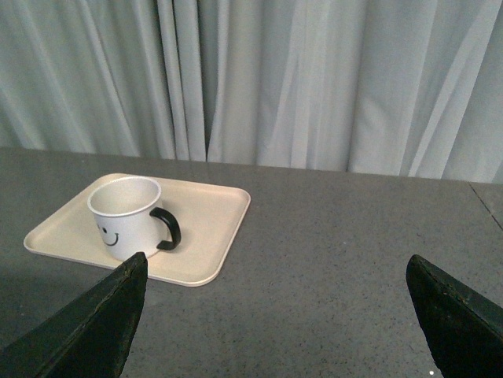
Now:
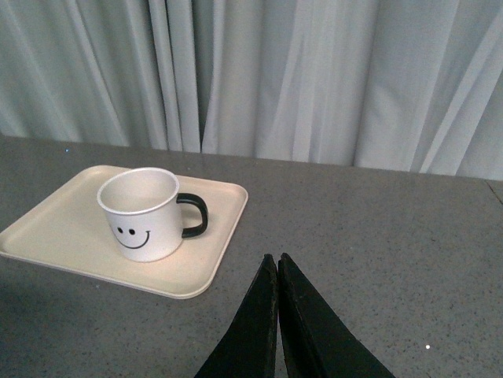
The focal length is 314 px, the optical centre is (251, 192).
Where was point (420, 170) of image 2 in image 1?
[409, 174]
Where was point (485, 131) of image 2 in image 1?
[465, 137]
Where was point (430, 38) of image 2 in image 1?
[409, 56]
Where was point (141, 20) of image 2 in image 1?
[154, 43]
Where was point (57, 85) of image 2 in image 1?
[75, 101]
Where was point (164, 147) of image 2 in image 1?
[172, 157]
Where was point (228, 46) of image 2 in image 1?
[231, 64]
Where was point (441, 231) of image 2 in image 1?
[426, 228]
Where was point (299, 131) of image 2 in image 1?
[297, 140]
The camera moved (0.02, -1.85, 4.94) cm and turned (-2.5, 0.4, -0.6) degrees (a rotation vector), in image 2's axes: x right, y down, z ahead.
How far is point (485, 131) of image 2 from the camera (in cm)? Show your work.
Match in image 1: (465, 137)
Lens distortion: small
Corrected for the turn = (465, 137) rotated by (2.5, -0.4, 0.6) degrees = (464, 125)
Disparity in x = 464 - 485 = -21 px
Pixels from centre = 464 - 251 = 213 px
Depth = (focal length * move right - pixels from centre * move ahead) / disparity = (314 * 0.02 - 213 * 4.94) / (-21) = (6.28 - 1052.22) / (-21) = -1045.94 / (-21) = 49.8 cm
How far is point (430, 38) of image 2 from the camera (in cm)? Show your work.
Match in image 1: (409, 56)
Lens distortion: small
Corrected for the turn = (409, 56) rotated by (2.5, -0.4, 0.6) degrees = (411, 42)
Disparity in x = 411 - 430 = -19 px
Pixels from centre = 411 - 251 = 160 px
Depth = (focal length * move right - pixels from centre * move ahead) / disparity = (314 * 0.02 - 160 * 4.94) / (-19) = (6.28 - 790.4) / (-19) = -784.12 / (-19) = 41.3 cm
